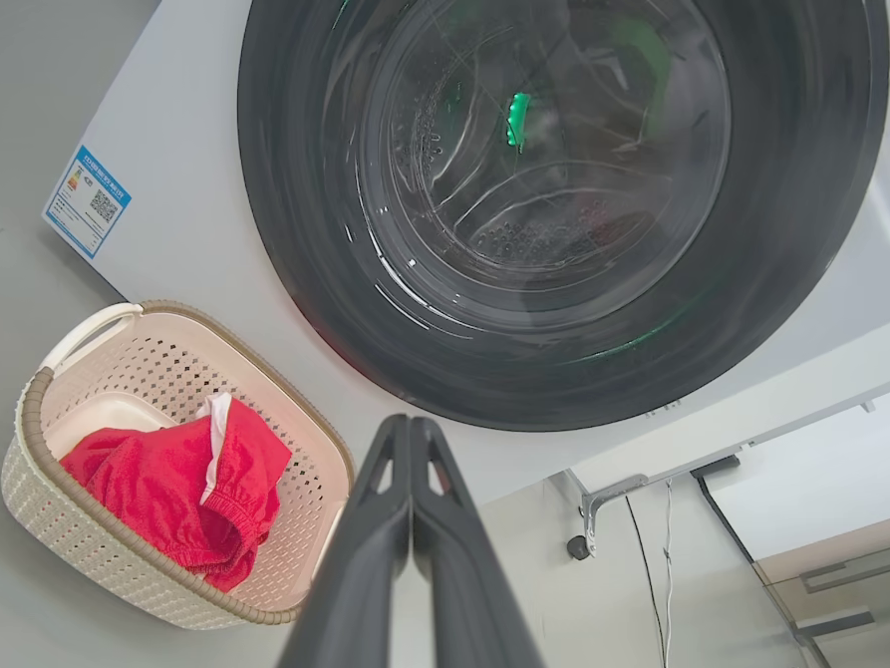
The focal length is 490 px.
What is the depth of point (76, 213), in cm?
47.9
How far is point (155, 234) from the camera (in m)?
0.475
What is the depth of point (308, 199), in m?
0.401
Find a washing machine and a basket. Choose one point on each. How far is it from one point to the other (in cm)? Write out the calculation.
Washing machine: pixel (548, 217), depth ~ 41.2 cm
Basket: pixel (136, 367), depth ~ 45.1 cm
Gap across the image ~ 39.6 cm
Depth gap = 45.1 - 41.2 = 3.9 cm
Total distance = sqrt(gap across the image**2 + depth gap**2) = sqrt(39.6**2 + 3.9**2) = 39.8 cm
